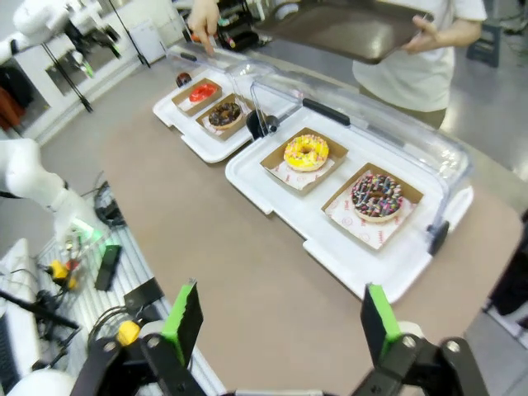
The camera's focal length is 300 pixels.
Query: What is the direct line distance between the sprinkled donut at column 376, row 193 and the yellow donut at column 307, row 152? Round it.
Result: Going straight from the sprinkled donut at column 376, row 193 to the yellow donut at column 307, row 152 covers 19 cm.
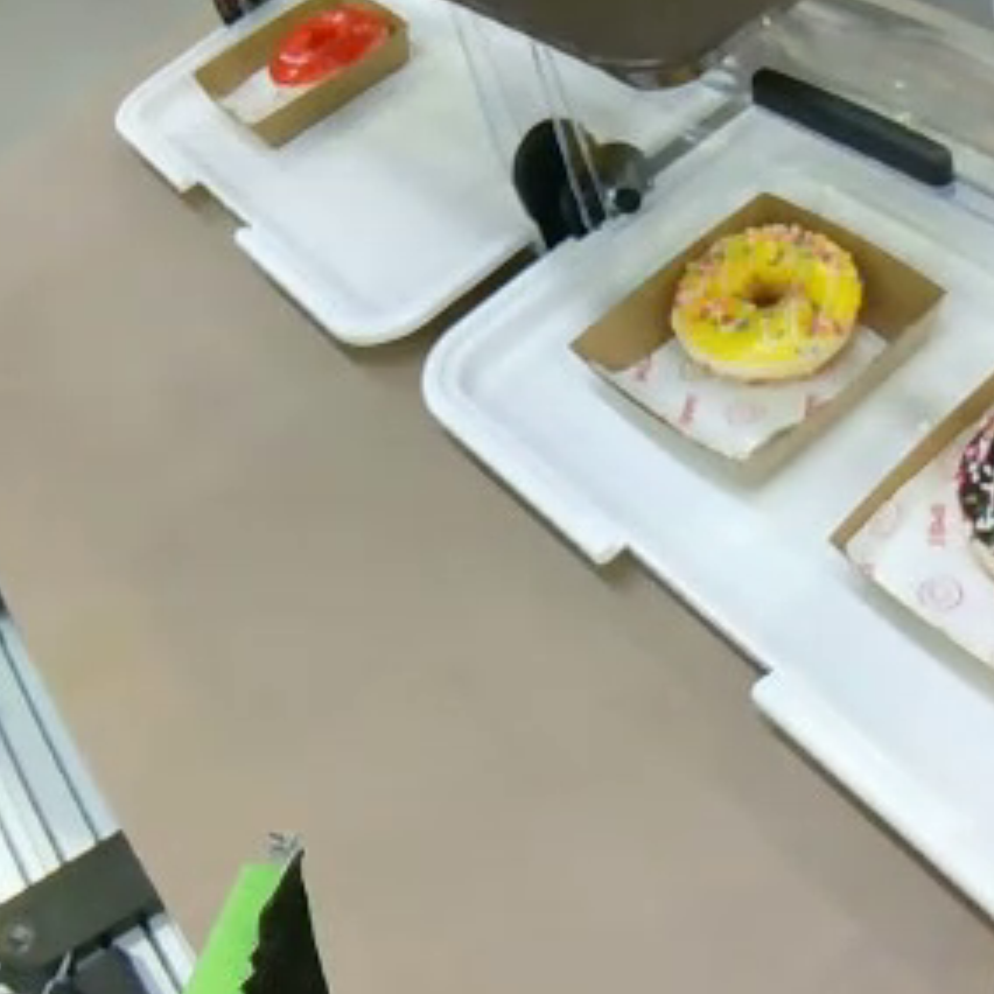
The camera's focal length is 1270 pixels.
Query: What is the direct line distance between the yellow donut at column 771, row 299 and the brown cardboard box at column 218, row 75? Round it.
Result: Going straight from the yellow donut at column 771, row 299 to the brown cardboard box at column 218, row 75 covers 55 cm.
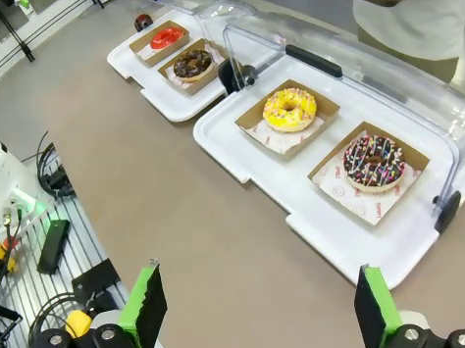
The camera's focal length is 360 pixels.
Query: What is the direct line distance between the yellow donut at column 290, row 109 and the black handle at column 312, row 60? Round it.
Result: Going straight from the yellow donut at column 290, row 109 to the black handle at column 312, row 60 covers 21 cm.
